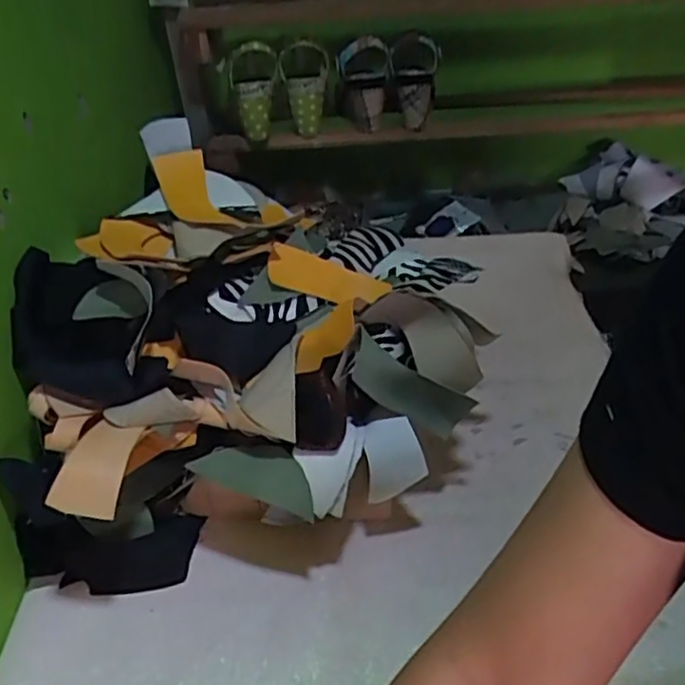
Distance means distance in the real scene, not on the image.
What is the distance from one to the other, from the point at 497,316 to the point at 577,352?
0.349ft

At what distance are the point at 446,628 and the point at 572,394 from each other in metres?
0.478

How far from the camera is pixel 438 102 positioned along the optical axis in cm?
117.5

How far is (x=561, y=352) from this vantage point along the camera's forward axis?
2.731ft

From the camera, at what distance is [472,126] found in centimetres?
113.0

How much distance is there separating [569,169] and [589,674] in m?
1.308

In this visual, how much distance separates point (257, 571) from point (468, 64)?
92.4 centimetres

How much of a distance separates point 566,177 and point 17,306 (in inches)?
44.77

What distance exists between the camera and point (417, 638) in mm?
547

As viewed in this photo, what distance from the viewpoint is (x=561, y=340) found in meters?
0.851

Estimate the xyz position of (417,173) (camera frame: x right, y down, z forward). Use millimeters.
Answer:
(162, -364, 1461)

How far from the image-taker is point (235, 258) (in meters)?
0.613

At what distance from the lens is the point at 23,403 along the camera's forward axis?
0.605m

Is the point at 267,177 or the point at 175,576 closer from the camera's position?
the point at 175,576

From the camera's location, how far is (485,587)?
0.335m

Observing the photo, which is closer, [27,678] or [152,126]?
[27,678]

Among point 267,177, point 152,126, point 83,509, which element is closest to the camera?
point 83,509

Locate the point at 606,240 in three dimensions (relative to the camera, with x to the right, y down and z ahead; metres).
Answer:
(0.489, -0.189, 1.259)

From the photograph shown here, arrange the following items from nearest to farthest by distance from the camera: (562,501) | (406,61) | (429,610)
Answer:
(562,501), (429,610), (406,61)

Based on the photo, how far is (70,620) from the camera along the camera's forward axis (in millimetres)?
570

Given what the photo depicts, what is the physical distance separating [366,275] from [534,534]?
0.380m

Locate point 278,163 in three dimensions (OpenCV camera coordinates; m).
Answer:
(-0.116, -0.325, 1.233)

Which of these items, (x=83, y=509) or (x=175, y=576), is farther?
(x=175, y=576)
